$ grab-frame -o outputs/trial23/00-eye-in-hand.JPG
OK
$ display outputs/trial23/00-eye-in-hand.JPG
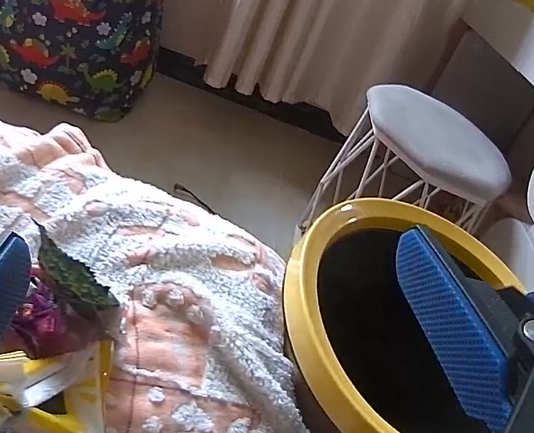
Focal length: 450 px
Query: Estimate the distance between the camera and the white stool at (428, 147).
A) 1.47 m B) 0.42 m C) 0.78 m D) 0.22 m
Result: C) 0.78 m
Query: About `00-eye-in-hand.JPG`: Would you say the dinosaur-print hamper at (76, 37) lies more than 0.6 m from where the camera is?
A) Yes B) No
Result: A) Yes
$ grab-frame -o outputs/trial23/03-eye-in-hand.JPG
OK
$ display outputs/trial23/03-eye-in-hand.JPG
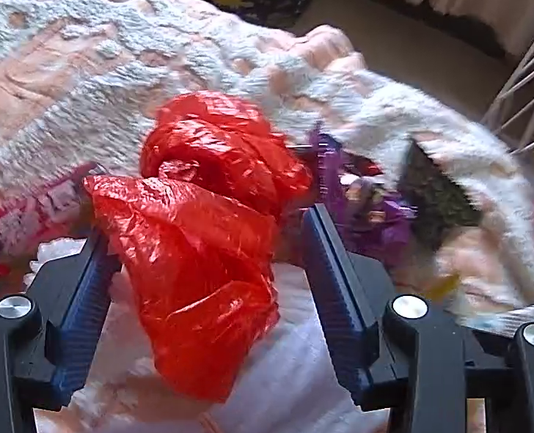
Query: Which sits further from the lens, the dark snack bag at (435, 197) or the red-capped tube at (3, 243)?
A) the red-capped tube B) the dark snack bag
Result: B) the dark snack bag
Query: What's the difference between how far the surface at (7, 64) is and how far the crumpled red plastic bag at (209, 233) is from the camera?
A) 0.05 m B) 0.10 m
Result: B) 0.10 m
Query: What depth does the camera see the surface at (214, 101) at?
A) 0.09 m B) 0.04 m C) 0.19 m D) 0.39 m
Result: C) 0.19 m
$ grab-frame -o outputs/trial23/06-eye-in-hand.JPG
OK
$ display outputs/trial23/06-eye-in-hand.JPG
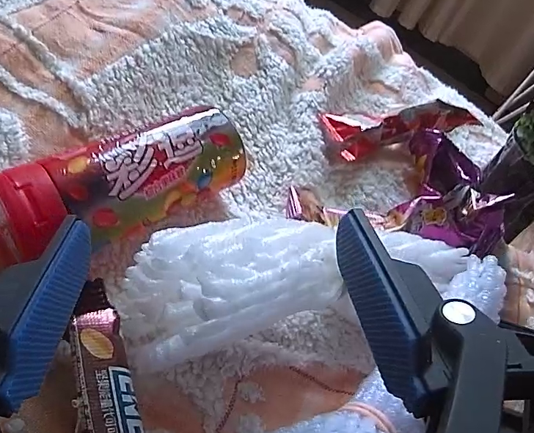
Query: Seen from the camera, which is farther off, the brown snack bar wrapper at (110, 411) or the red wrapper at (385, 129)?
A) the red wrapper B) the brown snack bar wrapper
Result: A) the red wrapper
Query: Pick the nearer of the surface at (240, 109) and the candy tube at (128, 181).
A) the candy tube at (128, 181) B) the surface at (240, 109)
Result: A) the candy tube at (128, 181)
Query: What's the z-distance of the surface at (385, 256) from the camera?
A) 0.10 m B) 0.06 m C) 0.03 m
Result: A) 0.10 m
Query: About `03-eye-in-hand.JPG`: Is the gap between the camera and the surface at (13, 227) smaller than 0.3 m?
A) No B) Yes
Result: B) Yes
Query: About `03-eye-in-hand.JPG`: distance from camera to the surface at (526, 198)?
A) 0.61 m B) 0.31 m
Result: B) 0.31 m
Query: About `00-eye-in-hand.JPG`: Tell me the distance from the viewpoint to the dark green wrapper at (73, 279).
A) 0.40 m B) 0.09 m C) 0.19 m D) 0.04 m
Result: C) 0.19 m
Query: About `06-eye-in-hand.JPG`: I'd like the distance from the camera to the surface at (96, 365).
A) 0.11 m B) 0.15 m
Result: A) 0.11 m
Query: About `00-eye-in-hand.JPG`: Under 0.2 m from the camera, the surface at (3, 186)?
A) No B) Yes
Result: A) No
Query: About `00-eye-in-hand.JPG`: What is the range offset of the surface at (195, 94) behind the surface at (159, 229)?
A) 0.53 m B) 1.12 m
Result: B) 1.12 m
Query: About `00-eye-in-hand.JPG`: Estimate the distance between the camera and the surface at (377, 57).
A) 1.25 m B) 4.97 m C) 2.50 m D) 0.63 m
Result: A) 1.25 m
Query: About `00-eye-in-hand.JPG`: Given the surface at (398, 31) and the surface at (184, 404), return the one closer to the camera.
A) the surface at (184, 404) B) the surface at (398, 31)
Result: A) the surface at (184, 404)
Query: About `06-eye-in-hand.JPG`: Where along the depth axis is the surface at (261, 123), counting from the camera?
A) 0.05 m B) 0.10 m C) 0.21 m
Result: C) 0.21 m
